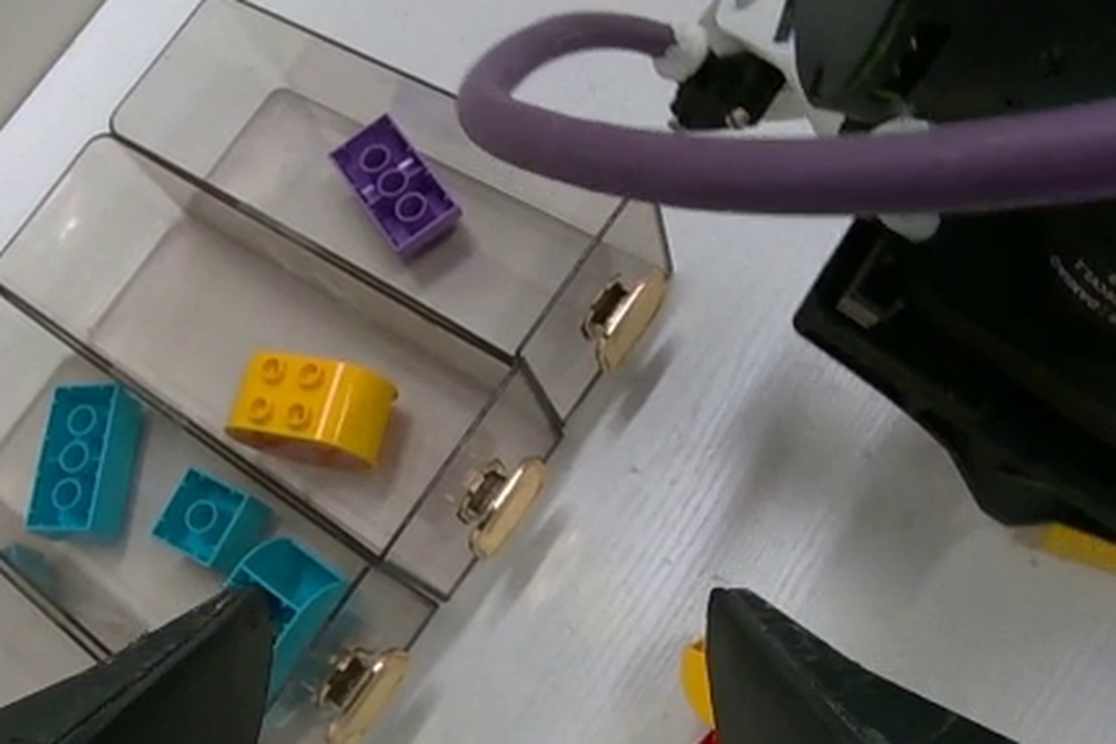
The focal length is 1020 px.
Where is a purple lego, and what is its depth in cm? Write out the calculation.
Position in the image: (388, 172)
Endpoints: (368, 208), (425, 167)
Size in the image = √((425 − 368)² + (208 − 167)²) = 70 px
Physical size ≈ 2.9 cm
Distance from the camera = focal length × physical size / size in the image = 1020 × 2.9 / 70 = 42.3 cm
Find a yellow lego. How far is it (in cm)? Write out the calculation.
Position in the image: (300, 407)
Endpoints: (239, 386), (384, 428)
Size in the image = √((384 − 239)² + (428 − 386)²) = 151 px
Physical size ≈ 5.7 cm
Distance from the camera = focal length × physical size / size in the image = 1020 × 5.7 / 151 = 38.5 cm
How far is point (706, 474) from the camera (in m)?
0.369
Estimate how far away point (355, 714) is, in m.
0.335
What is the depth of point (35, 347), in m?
0.443
